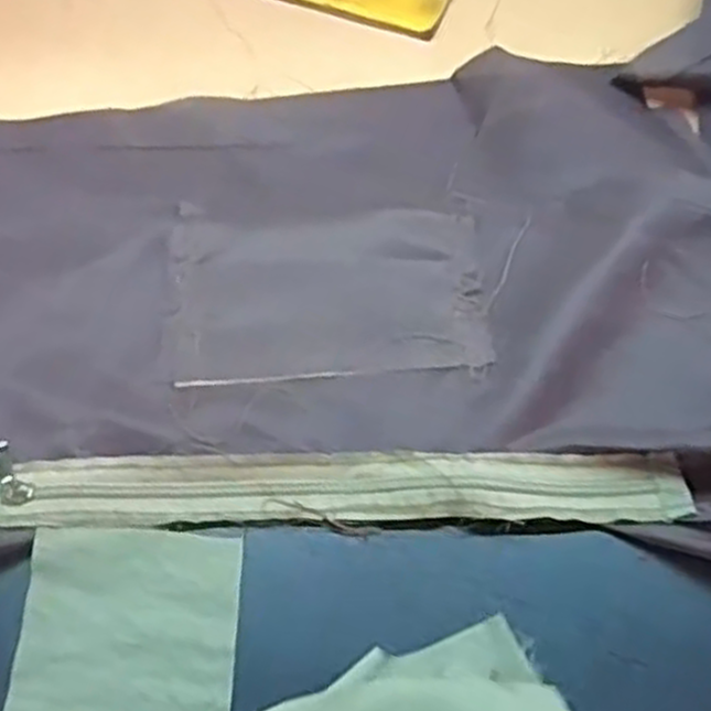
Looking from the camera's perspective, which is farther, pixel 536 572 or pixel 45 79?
pixel 45 79

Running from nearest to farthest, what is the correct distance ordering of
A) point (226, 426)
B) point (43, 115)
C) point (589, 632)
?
1. point (589, 632)
2. point (226, 426)
3. point (43, 115)

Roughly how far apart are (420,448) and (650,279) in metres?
0.155

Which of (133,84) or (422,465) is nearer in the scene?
(422,465)

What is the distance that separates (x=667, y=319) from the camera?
46.0 centimetres

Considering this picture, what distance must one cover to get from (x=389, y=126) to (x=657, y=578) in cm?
30.9

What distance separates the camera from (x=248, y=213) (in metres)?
0.508

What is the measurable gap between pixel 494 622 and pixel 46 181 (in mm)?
361

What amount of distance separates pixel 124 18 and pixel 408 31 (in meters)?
0.203

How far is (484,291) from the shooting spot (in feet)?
1.552

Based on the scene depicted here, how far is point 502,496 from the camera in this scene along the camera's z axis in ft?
1.349

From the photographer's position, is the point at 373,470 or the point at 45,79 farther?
the point at 45,79

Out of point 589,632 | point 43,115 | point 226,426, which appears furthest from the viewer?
point 43,115

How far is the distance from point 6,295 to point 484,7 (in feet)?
1.241

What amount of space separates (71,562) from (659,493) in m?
0.274

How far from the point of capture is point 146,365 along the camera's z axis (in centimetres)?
45.5

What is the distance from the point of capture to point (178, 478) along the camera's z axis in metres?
0.420

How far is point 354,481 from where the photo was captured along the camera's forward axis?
0.421 meters

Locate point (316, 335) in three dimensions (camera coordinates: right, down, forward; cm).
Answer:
(-2.0, -1.1, 46.1)

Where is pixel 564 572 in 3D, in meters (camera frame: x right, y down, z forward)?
(0.094, 0.098, 0.402)

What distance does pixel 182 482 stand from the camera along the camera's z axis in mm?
419

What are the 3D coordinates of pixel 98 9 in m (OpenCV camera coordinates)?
(-0.186, -0.250, 0.624)

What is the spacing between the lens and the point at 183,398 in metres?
0.446
